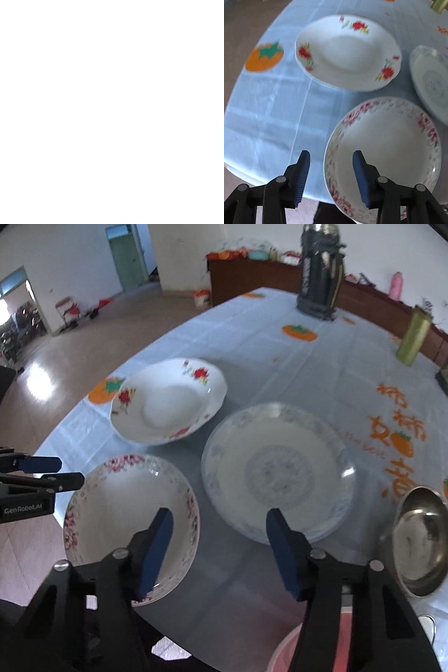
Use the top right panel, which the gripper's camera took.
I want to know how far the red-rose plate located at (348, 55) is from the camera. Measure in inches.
Maybe 8.6 in.

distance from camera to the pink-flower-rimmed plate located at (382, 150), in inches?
Around 6.9 in.

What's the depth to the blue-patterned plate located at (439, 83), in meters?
About 0.212 m.

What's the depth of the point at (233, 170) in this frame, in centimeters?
About 18.0 cm.

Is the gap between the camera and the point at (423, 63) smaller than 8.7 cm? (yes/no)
no

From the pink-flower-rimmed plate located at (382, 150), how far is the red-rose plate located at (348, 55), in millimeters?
166 mm

